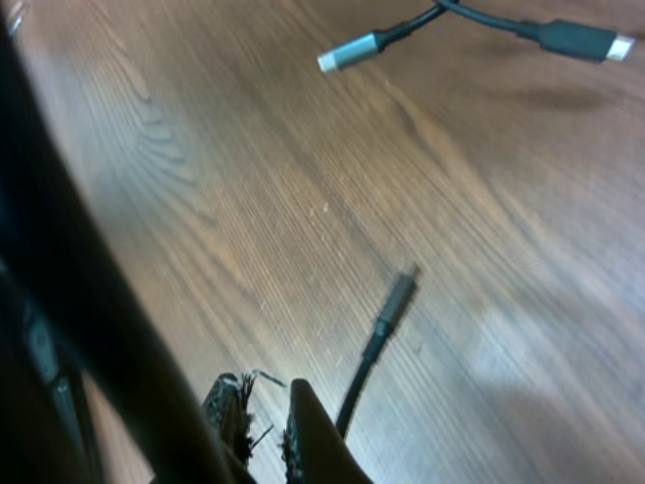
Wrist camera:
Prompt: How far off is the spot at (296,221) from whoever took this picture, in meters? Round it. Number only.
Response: 0.30

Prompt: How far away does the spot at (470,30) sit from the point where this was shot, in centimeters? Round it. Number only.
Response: 27

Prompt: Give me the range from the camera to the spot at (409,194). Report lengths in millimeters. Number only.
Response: 264

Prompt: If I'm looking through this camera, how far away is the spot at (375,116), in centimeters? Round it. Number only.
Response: 29

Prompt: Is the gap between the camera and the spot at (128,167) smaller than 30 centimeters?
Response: No

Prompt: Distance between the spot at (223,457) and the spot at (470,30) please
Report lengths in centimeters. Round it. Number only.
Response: 28

